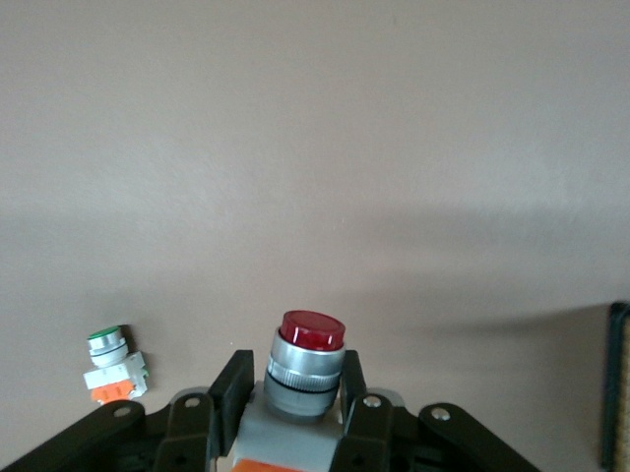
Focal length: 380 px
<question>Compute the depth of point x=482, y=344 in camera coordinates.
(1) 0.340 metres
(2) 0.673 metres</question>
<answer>(1) 0.340 metres</answer>
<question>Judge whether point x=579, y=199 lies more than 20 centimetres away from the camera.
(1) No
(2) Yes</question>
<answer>(2) Yes</answer>
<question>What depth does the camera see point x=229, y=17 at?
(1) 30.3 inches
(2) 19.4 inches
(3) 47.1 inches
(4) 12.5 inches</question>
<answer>(4) 12.5 inches</answer>
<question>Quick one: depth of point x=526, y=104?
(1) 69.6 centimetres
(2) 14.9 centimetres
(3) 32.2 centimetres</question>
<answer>(3) 32.2 centimetres</answer>
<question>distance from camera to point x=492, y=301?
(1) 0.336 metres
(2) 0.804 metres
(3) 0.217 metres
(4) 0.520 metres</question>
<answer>(1) 0.336 metres</answer>
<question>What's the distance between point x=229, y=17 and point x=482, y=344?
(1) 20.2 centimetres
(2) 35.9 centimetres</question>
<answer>(2) 35.9 centimetres</answer>
